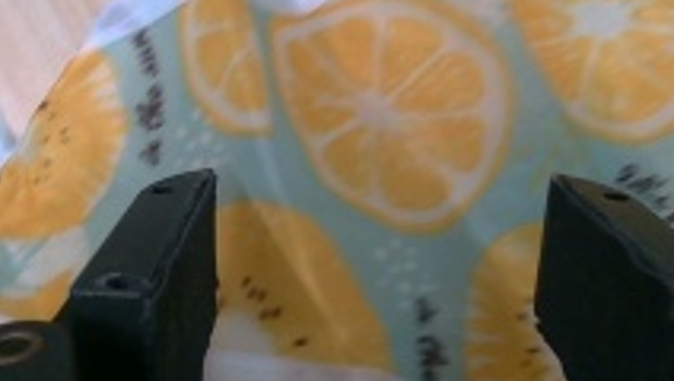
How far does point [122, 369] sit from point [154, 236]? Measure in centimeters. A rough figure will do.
Around 2 centimeters, point to point.
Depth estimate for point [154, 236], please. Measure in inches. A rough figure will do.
Maybe 3 inches.
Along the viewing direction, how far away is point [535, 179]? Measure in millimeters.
Maybe 127 millimeters.
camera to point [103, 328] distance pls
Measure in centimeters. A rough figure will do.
It's about 7 centimeters away.
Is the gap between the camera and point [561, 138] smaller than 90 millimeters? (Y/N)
N
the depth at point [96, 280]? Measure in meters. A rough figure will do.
It's 0.07 meters away.
